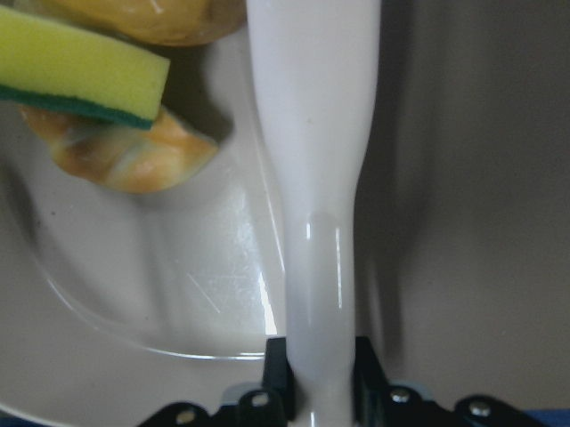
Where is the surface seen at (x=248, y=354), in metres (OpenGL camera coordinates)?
(-0.019, -0.071, -0.209)

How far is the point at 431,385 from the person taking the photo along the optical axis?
7.92 inches

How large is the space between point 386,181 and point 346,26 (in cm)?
7.9

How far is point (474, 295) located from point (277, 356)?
102 millimetres

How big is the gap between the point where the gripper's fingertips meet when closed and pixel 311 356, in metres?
0.036

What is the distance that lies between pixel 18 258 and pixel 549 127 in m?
0.259

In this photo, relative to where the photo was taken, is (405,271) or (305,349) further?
(405,271)

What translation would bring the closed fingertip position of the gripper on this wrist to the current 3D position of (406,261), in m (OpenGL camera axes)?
(0.043, 0.036, -0.030)

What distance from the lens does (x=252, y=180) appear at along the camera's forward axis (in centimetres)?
19.0

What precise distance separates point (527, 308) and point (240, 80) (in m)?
0.165

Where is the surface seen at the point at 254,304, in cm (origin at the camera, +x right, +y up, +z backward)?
(-1.6, -4.4, -20.2)

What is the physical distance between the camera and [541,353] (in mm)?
190

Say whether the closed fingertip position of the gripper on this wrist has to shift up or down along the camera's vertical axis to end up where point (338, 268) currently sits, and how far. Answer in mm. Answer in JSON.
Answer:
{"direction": "up", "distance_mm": 41}

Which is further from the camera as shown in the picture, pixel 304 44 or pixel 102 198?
pixel 102 198

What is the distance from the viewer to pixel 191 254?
0.202 meters

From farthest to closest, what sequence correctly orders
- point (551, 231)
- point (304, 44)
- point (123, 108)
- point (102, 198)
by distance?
point (102, 198)
point (551, 231)
point (123, 108)
point (304, 44)

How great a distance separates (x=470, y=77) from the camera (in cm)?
17.1

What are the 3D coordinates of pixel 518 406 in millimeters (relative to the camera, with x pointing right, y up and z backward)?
(111, -91, -196)

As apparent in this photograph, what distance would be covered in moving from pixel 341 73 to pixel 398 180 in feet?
0.242

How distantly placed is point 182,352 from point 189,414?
11.7 centimetres

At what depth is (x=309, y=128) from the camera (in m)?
0.125

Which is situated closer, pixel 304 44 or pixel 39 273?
pixel 304 44

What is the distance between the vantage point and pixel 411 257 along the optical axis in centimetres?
19.0

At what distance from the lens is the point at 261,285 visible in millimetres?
200

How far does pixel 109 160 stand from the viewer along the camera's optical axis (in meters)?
0.170

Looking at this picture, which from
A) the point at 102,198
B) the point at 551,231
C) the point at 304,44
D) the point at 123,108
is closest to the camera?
the point at 304,44

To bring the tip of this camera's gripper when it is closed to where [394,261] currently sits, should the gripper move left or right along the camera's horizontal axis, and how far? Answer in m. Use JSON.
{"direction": "right", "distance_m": 0.038}
